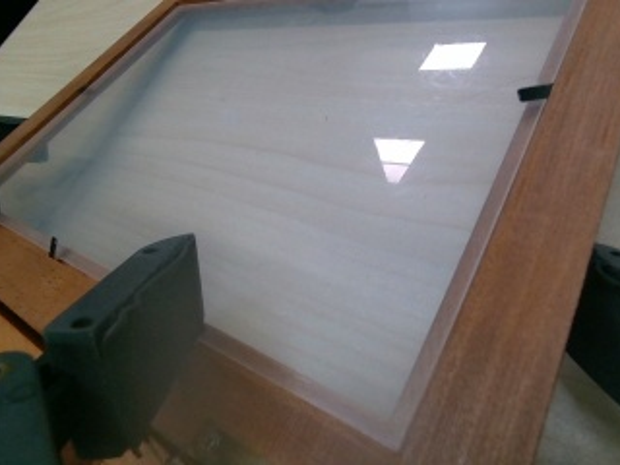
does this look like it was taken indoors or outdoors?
it looks like it was taken indoors.
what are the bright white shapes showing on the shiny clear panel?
reflections of lights
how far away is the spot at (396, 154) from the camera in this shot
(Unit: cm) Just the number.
15.3
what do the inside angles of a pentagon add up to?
the inside angles of a pentagon add up to 540 degrees.
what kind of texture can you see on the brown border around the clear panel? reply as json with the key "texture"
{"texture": "wood grain"}
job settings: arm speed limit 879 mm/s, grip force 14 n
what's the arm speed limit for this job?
the arm speed limit is 879 mm/s.
